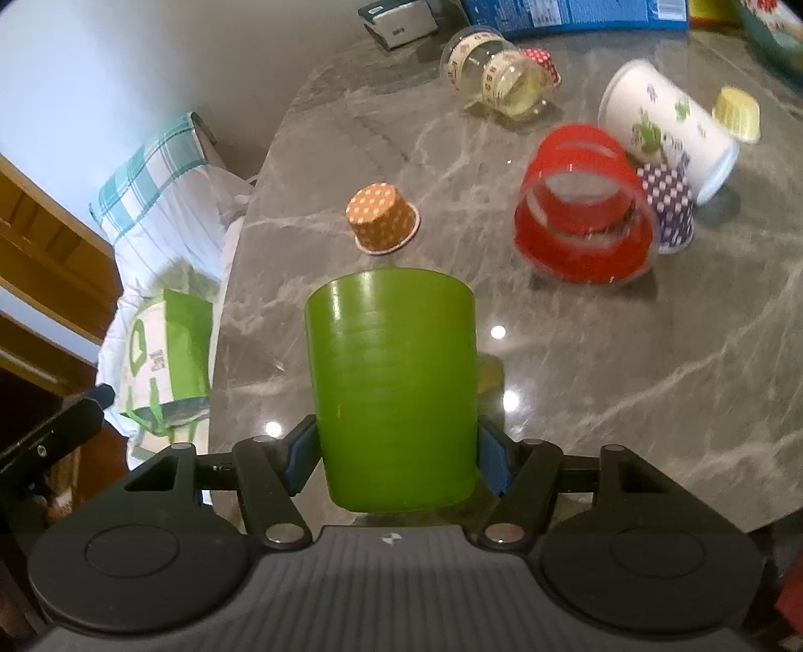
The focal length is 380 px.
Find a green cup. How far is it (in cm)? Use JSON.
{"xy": [391, 342], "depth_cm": 11.4}
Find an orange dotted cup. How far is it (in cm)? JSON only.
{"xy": [383, 222], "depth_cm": 23.4}
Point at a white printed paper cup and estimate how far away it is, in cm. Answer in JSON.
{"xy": [645, 112], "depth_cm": 15.4}
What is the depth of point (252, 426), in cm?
23.5
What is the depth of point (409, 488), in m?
0.11
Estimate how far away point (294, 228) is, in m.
0.31
